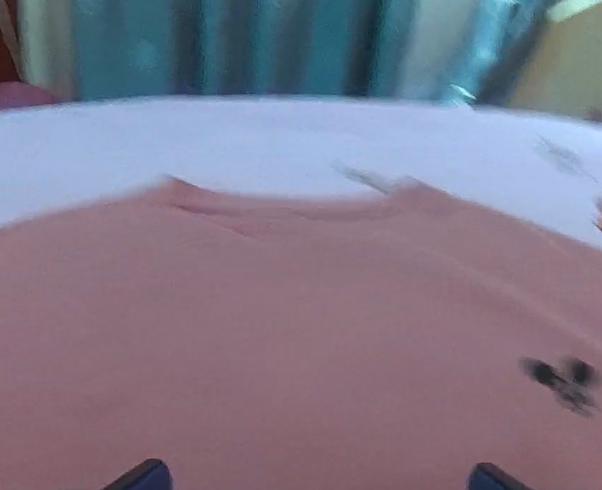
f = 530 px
**Question:** Depth order question: does the surface at 441,343 come after the surface at 274,398 going away from the camera?
**Answer:** yes

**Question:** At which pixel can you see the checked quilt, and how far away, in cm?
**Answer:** I can't find the checked quilt in this picture.

**Question:** How much distance lies between the pink long-sleeved shirt at 264,345 and the surface at 598,476, point to point? Report lengths in cm. Reply in plain English.
**Answer:** Measured in 3D, the distance from the pink long-sleeved shirt at 264,345 to the surface at 598,476 is 17.9 cm.

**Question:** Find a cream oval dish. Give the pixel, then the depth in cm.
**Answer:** I'd need a view that shows the cream oval dish, and this one doesn't.

